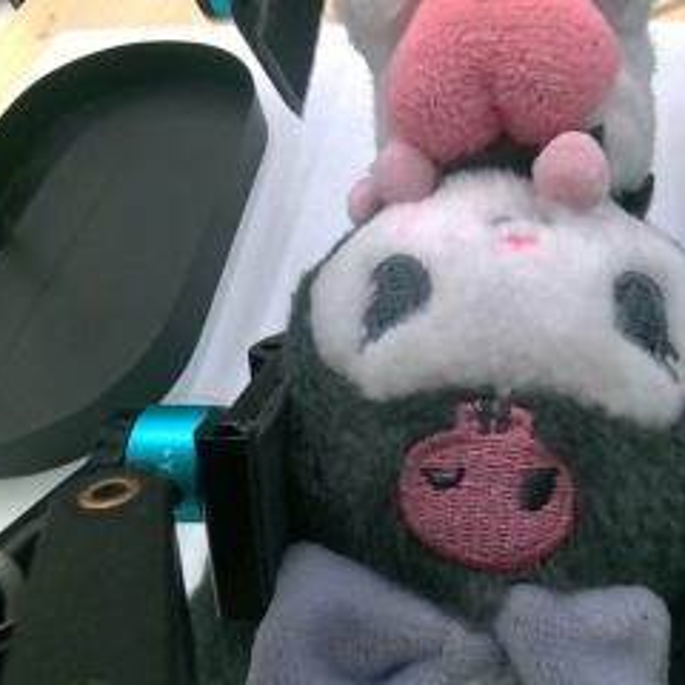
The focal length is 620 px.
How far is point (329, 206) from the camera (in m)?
0.35
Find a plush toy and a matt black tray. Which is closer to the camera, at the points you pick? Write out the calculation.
Plush toy: pixel (500, 72), depth ≈ 6.7 cm
Matt black tray: pixel (24, 321), depth ≈ 31.6 cm
Compare the depths: 6.7 < 31.6
Closer to the camera: plush toy
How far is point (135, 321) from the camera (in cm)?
31.3
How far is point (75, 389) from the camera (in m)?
0.29
